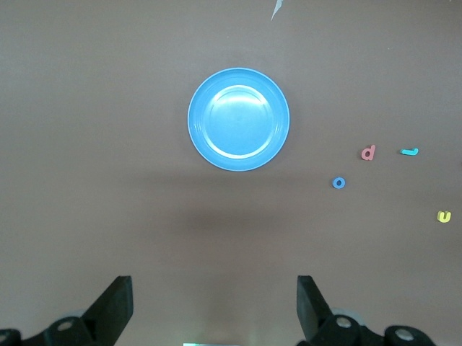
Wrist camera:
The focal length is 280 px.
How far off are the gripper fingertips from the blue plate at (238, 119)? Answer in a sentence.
The blue plate at (238, 119) lies roughly 43.3cm from the fingertips.

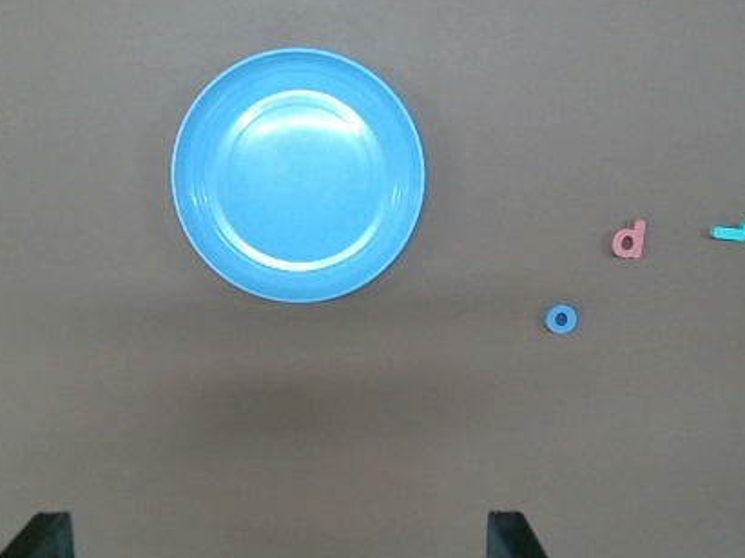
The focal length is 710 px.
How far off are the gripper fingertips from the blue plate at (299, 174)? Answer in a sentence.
The blue plate at (299, 174) lies roughly 42.4cm from the fingertips.

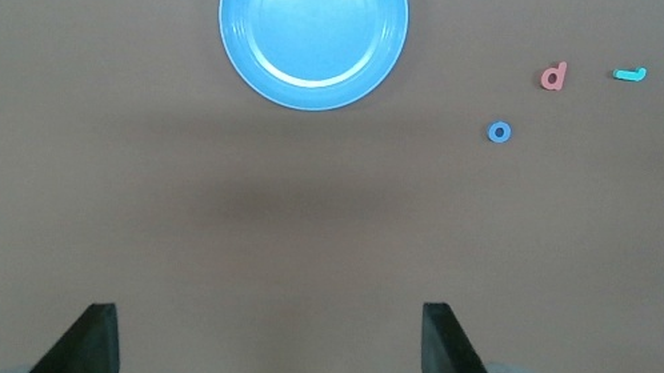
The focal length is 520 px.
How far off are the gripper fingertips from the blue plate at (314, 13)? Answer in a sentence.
The blue plate at (314, 13) lies roughly 43.3cm from the fingertips.

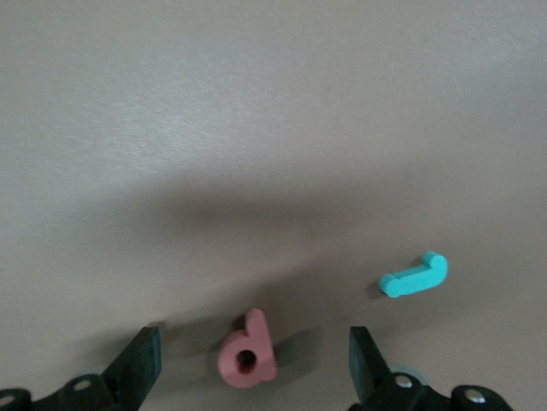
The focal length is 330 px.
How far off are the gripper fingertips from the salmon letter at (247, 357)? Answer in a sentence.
The salmon letter at (247, 357) lies roughly 1.1cm from the fingertips.

